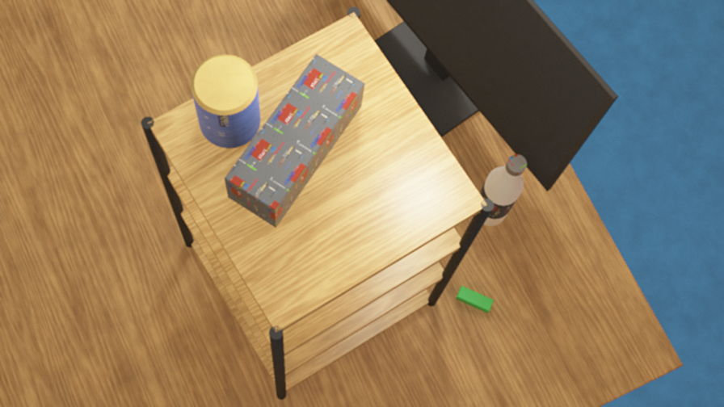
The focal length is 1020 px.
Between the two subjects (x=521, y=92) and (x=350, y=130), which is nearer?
(x=350, y=130)

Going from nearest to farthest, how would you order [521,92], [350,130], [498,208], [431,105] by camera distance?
[350,130], [521,92], [498,208], [431,105]

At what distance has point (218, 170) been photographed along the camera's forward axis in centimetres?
122.1

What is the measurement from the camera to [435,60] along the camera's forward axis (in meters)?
1.821

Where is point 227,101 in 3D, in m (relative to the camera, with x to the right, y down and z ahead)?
(-0.149, -0.113, 1.131)

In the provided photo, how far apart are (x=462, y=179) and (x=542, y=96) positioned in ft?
1.169

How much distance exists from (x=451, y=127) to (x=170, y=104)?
49.9 cm

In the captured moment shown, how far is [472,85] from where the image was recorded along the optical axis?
5.657 feet

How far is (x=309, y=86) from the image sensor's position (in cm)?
118.8

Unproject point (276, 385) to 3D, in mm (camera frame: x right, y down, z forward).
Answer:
(-127, 271, 1523)

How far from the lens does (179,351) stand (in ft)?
5.502

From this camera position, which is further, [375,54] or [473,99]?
[473,99]

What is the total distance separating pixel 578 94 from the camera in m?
1.437

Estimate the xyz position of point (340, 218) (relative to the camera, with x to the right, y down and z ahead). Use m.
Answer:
(-0.025, 0.018, 1.212)

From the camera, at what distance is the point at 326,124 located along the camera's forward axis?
1.174 meters

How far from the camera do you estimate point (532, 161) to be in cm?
170.3

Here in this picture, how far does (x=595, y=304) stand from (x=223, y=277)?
646 mm

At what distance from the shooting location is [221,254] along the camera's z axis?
136.5 centimetres

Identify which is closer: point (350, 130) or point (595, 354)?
point (350, 130)

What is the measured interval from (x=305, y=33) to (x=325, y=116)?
2.391 ft

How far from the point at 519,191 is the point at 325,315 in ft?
1.487

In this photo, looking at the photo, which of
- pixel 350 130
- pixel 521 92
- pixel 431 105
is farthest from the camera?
pixel 431 105

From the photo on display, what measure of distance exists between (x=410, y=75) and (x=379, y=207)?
67.5 centimetres
